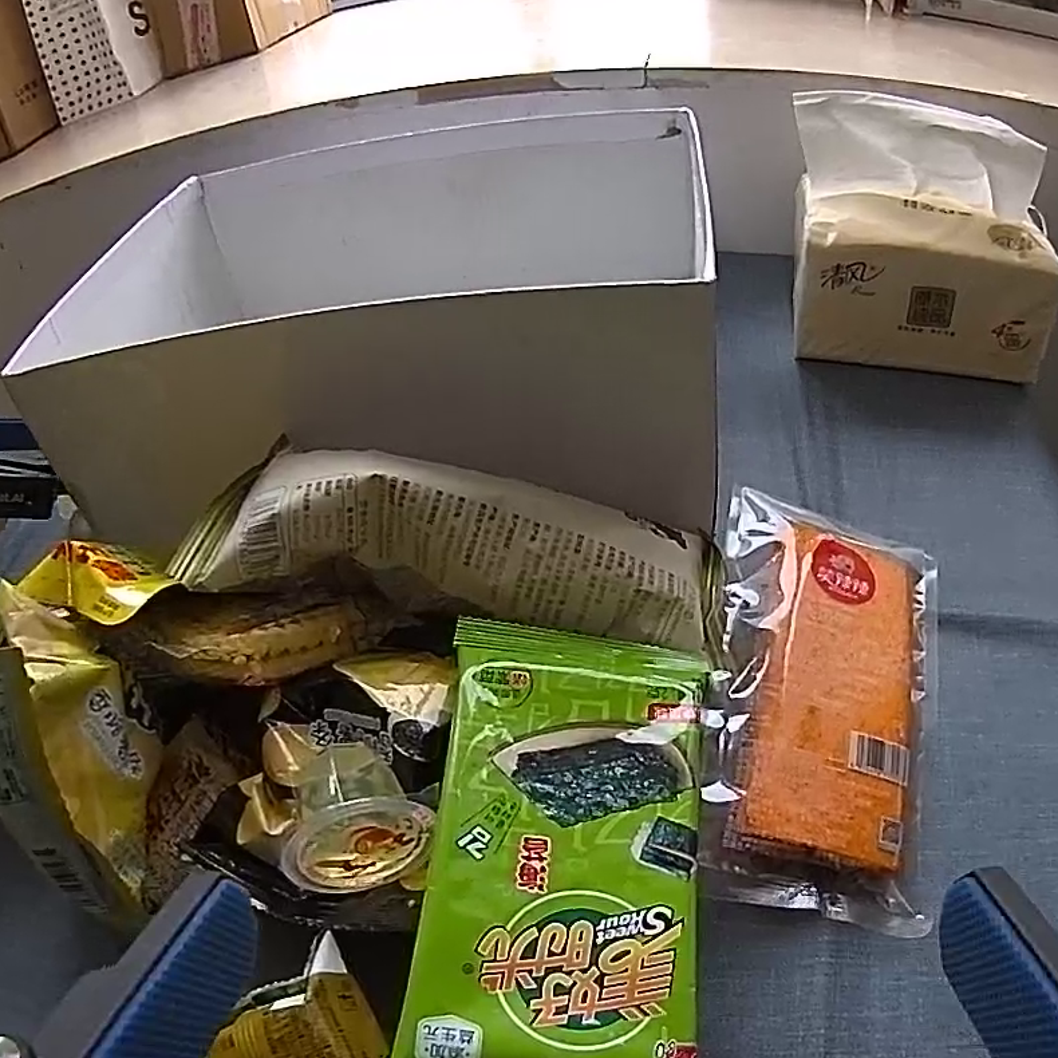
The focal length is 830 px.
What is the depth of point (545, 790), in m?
0.222
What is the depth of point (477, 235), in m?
0.417
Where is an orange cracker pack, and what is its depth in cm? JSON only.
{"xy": [828, 722], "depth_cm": 25.2}
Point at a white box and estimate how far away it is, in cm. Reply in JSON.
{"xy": [393, 334], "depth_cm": 25.5}
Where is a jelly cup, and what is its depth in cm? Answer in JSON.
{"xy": [355, 849], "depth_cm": 21.7}
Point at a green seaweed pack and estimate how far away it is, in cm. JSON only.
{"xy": [567, 883], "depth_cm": 20.8}
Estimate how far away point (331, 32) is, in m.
0.642
